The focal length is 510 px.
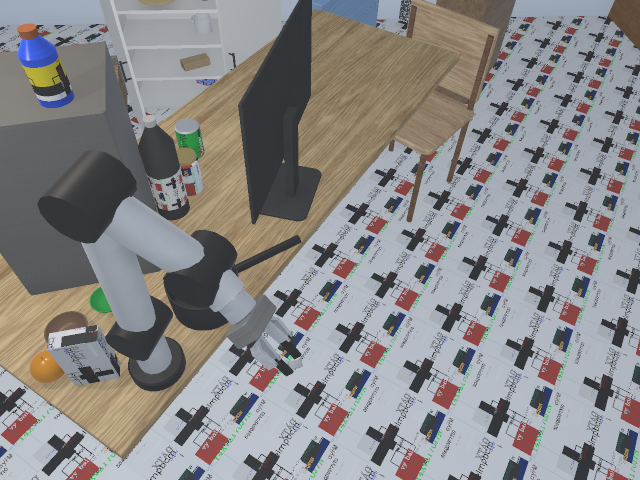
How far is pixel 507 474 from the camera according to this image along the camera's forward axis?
1791 mm

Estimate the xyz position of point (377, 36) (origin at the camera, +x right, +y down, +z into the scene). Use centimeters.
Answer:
(23.6, -83.7, 211.4)

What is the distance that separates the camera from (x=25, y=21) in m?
3.683

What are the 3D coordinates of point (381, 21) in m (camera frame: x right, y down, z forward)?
(0.462, -1.642, 3.862)

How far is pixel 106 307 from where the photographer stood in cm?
124.1

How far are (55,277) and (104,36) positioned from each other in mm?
2974

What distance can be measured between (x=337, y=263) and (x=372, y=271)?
16.5 centimetres

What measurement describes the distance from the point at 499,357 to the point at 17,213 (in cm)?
177.3

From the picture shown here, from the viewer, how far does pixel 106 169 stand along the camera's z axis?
713 millimetres

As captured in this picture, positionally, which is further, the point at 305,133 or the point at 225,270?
the point at 305,133

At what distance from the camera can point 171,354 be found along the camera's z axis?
3.711 ft

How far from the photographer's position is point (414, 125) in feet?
7.564

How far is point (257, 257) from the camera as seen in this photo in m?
1.224

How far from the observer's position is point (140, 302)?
91.2 cm

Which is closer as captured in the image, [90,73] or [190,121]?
[90,73]

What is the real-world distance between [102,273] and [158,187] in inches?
21.96

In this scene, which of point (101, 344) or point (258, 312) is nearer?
point (258, 312)
